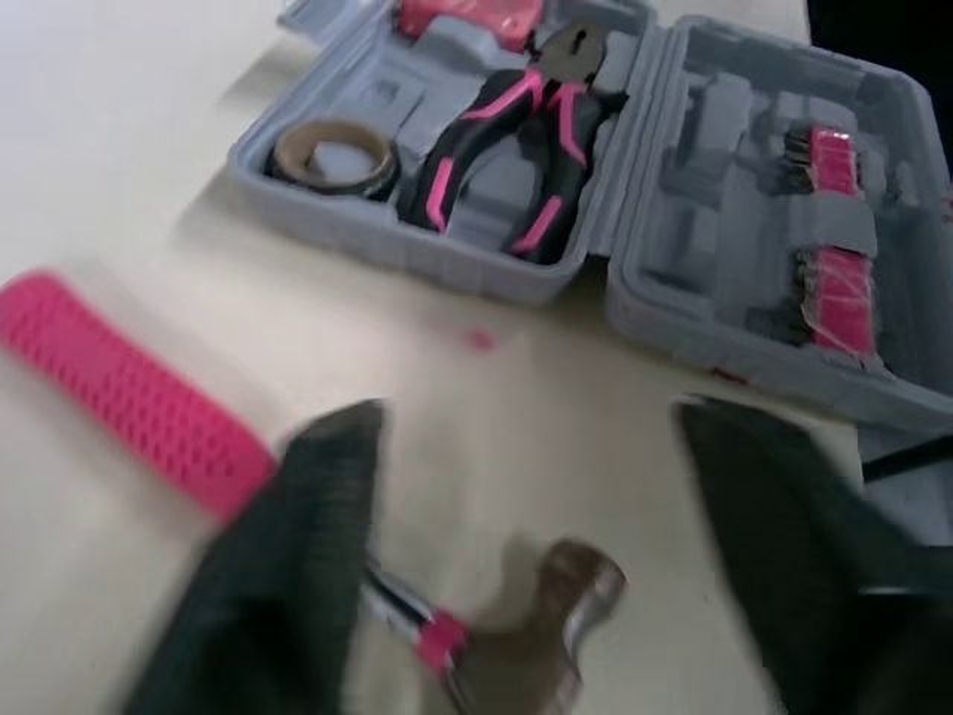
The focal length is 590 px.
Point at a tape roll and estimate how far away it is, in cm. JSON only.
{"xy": [292, 163], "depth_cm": 18.4}
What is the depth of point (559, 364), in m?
0.167
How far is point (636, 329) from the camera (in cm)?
17.2
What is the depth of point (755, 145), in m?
0.236
